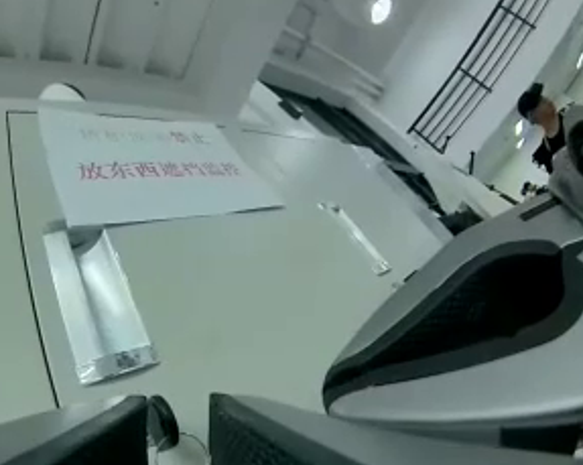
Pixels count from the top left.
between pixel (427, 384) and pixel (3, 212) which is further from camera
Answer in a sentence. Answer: Between pixel (427, 384) and pixel (3, 212), the more distant from the lens is pixel (3, 212).
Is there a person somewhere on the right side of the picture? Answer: Yes, near the right edge.
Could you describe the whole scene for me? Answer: A tilted view shows a large pale panel with two long silvery fittings and a sheet of paper with Chinese text stuck to it. Dark and grey machine parts fill the bottom and right of the frame. Behind them is a bright indoor space with white walls, ceiling lights and a black metal rack or grille high up.
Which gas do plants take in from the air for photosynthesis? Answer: Carbon dioxide
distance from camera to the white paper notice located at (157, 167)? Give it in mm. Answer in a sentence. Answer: The white paper notice located at (157, 167) has a depth from the camera of 252 mm.
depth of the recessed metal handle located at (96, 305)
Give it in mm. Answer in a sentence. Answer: Along the camera's viewing axis, the recessed metal handle located at (96, 305) is 138 mm out.
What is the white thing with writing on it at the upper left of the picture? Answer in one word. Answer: Sign
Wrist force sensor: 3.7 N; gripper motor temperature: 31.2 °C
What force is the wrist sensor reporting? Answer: The wrist sensor is reporting a force of 3.7 N.
